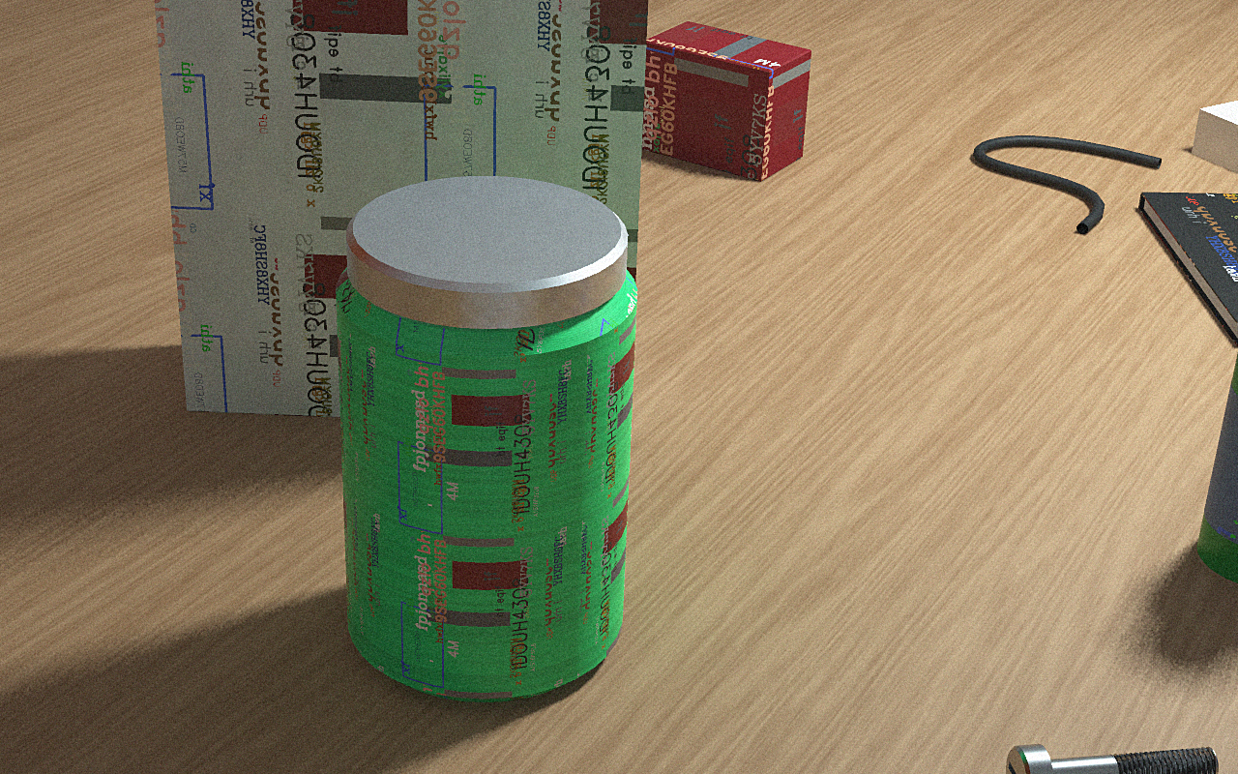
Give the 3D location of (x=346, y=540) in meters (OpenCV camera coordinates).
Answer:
(-0.085, 0.048, 0.599)

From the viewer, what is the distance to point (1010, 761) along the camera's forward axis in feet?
1.850

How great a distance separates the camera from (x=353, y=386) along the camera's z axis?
56.1 cm

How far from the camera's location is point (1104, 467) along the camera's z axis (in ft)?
2.428

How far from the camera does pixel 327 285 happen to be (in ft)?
2.379

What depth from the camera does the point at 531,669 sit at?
0.588 m

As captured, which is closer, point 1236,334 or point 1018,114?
point 1236,334

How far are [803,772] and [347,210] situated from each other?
0.274m

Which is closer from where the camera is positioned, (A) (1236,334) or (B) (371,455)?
(B) (371,455)

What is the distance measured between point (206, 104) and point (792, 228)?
1.102ft

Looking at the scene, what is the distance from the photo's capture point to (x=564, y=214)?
57.4cm

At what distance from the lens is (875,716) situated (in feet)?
1.963

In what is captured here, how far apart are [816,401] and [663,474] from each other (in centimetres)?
8.8

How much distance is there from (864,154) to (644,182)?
0.419 feet

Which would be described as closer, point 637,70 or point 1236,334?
point 637,70

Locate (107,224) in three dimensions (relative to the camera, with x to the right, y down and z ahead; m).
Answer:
(-0.241, -0.076, 0.908)

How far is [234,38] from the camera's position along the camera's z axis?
0.680 metres
